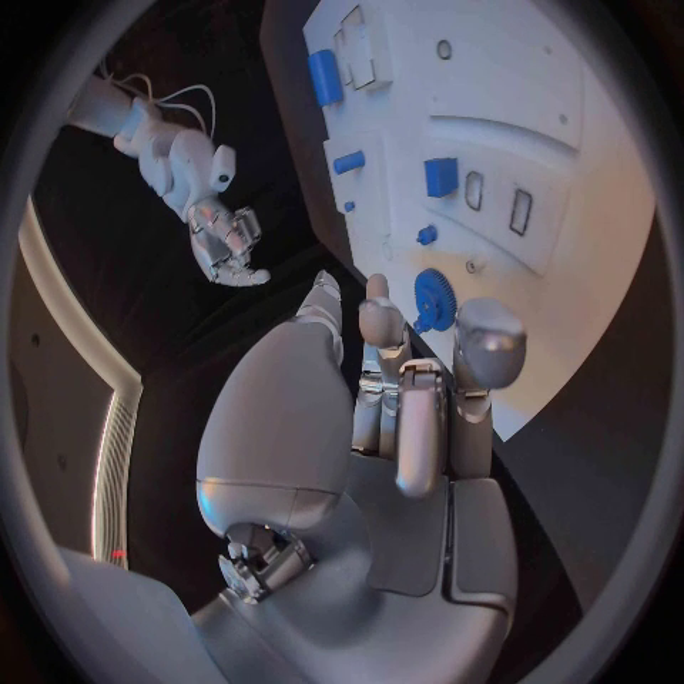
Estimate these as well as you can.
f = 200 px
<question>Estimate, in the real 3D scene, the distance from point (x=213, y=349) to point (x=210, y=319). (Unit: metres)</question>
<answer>Approximately 0.241 m.</answer>
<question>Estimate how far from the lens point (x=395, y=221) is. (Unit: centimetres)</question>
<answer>Approximately 22.4 cm.</answer>
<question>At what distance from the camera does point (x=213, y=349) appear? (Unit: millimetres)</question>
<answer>Approximately 920 mm.</answer>
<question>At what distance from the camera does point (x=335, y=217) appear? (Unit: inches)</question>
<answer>Approximately 15.6 in.</answer>
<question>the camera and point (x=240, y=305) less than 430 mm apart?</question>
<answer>No.</answer>
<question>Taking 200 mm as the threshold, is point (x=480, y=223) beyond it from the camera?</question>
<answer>No.</answer>
